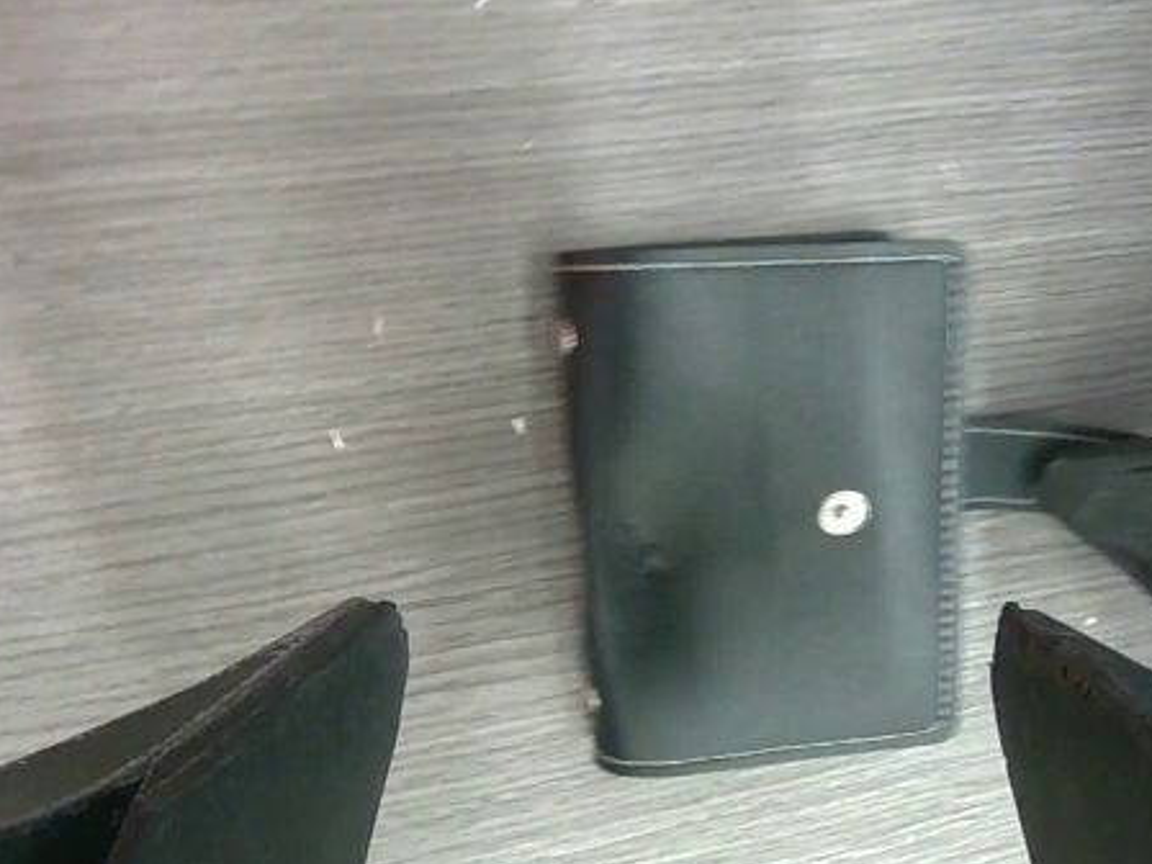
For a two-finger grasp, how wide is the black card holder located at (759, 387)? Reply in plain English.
A grasp on the black card holder located at (759, 387) requires a jaw opening of about 3.0 inches.
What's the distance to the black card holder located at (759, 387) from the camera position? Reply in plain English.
The depth at the black card holder located at (759, 387) is 7.6 inches.
